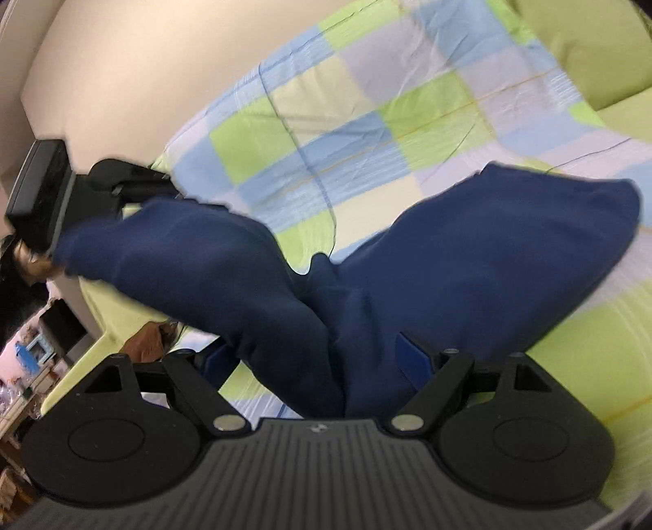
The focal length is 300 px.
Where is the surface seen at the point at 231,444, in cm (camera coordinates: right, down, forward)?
(-1.9, 3.2, 4.9)

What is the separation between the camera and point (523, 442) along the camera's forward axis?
4.5cm

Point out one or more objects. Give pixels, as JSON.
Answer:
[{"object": "blue garment", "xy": [448, 265]}, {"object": "beige wall", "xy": [143, 61]}]

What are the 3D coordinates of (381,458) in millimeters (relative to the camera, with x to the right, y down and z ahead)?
(9, 33, 47)

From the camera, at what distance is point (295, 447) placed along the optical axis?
0.165 feet

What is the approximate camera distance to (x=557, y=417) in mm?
49

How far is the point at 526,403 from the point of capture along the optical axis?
0.186 feet

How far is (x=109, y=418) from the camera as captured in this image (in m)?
0.049

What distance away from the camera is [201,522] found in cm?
3.2

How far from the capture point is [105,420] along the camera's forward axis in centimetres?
4.8

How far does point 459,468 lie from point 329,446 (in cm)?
2.5

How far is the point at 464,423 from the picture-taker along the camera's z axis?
0.055 meters
